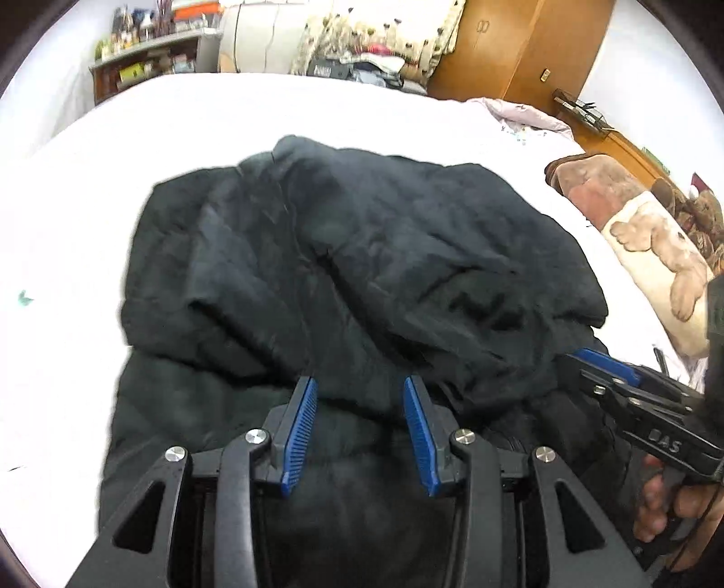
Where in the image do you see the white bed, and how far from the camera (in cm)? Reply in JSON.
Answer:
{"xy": [226, 118], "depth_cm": 36.3}

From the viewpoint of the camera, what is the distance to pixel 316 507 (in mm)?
101

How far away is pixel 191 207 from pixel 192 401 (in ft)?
0.427

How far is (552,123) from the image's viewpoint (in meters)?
0.779

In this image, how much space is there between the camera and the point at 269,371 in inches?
5.05

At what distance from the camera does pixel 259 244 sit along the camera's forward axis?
0.500 ft

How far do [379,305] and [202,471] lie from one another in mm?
108

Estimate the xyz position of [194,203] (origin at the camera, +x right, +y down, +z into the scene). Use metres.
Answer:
(-0.115, -0.076, 0.162)

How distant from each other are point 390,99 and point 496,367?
3.044 feet

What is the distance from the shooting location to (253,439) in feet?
0.233

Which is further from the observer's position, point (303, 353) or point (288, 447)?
point (303, 353)

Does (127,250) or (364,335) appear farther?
(127,250)

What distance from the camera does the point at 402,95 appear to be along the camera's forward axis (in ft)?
2.687

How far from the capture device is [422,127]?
56.5 centimetres

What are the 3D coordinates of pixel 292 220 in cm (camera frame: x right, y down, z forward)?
(-4.1, -5.8, 16.6)

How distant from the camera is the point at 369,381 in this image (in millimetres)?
130

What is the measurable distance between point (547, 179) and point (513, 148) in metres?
0.194
